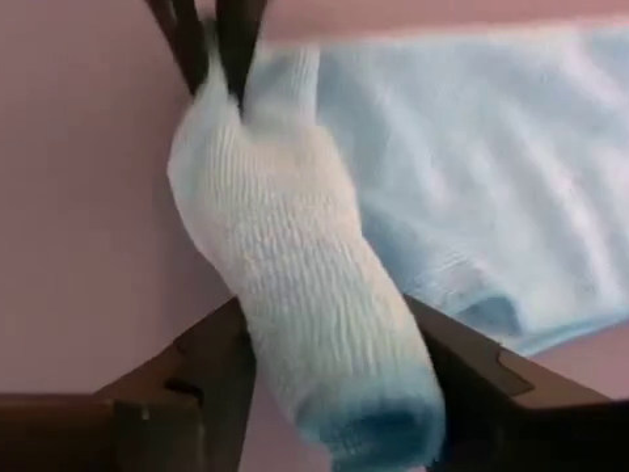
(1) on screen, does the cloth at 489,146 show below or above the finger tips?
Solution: Above.
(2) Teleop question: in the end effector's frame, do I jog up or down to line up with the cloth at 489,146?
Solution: Up.
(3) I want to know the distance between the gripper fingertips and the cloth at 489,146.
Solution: About 143 mm.
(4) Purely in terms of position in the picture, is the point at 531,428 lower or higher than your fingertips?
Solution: Lower.
